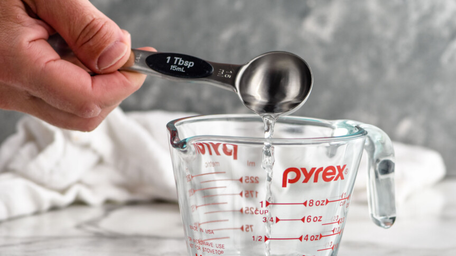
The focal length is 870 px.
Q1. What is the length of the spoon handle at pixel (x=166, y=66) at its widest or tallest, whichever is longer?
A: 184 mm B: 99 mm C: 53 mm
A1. B

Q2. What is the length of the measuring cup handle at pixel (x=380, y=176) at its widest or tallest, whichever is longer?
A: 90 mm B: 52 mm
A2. B

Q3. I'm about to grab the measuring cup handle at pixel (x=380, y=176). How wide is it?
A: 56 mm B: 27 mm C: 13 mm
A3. C

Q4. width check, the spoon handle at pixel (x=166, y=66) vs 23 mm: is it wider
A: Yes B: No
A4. B

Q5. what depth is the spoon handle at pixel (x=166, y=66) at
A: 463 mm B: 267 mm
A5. A

